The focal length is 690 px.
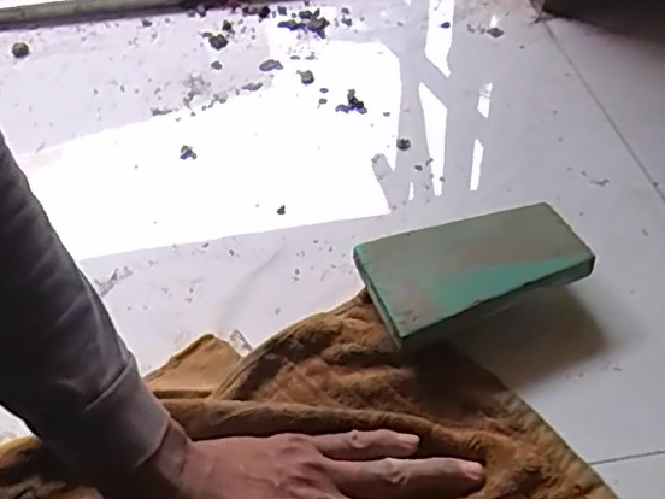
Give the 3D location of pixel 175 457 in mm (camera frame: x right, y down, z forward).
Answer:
(-82, 108, 357)

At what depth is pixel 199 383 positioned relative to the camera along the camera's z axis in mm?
464

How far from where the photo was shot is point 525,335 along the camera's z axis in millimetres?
462

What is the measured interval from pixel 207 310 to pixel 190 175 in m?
0.154

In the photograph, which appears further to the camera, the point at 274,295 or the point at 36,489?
the point at 274,295

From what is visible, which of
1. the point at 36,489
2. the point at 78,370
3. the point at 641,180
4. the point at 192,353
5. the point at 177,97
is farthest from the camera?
the point at 177,97

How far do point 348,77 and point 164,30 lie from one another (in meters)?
0.227

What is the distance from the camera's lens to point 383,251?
1.577 ft

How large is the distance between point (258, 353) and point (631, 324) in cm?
26.2

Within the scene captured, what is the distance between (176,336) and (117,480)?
0.159 m

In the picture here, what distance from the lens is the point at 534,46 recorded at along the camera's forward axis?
736 mm

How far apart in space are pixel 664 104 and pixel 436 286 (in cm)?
40.5

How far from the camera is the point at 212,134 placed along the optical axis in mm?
631

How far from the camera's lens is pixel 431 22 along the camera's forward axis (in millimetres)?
771

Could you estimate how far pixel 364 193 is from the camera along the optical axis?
574 mm

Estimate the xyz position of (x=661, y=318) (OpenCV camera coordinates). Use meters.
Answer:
(0.234, 0.049, 0.489)

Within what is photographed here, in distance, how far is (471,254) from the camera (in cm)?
48.1

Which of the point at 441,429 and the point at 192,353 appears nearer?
the point at 441,429

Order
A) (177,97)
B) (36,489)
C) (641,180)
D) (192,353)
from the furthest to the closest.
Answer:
(177,97) > (641,180) > (192,353) > (36,489)

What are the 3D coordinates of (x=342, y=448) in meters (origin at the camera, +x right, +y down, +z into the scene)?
(0.006, 0.117, 0.402)

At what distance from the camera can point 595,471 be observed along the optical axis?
0.408m

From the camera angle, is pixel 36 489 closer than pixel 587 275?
Yes

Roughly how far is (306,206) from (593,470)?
0.288 metres
